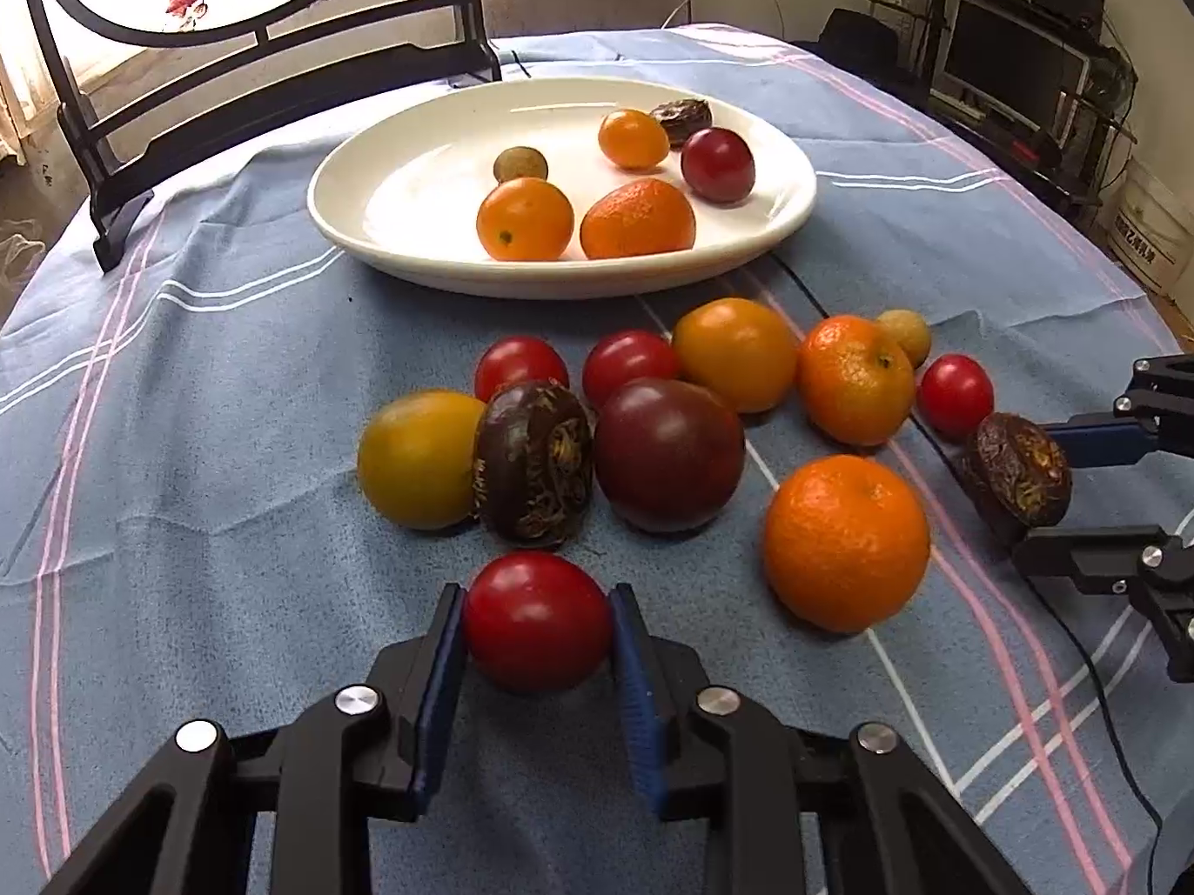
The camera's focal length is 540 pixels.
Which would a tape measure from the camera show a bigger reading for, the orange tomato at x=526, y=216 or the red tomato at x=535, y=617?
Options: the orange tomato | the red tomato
the orange tomato
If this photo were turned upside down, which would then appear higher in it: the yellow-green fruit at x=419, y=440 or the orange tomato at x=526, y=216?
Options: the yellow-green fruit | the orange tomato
the yellow-green fruit
